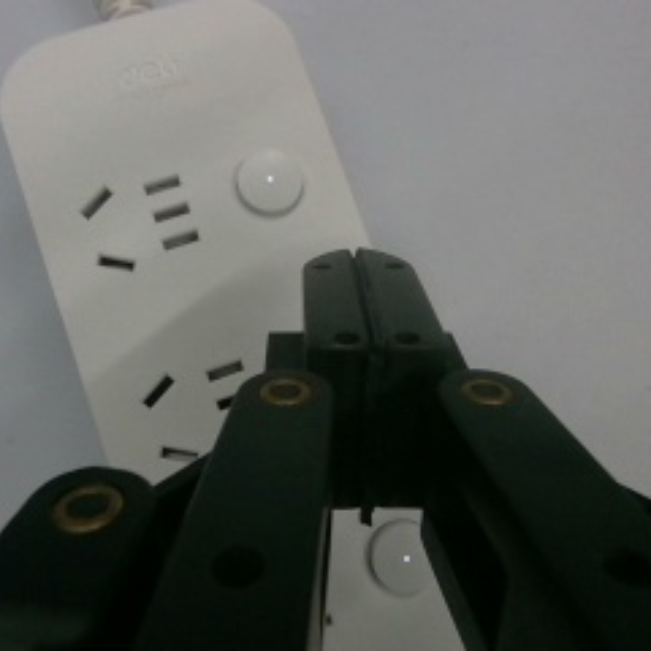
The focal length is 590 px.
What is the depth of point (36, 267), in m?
0.155
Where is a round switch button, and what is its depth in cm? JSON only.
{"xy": [272, 183], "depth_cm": 12.9}
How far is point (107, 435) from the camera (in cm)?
12.1
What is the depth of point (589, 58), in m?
0.177
